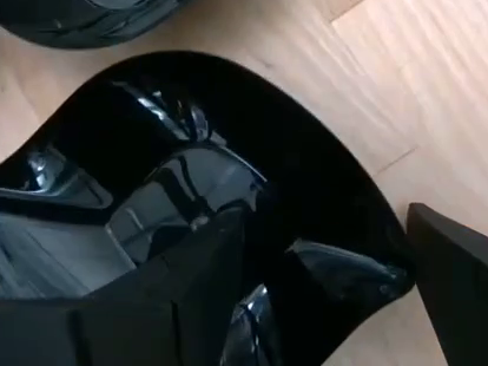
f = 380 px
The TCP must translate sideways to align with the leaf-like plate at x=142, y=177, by 1.9 inches left.
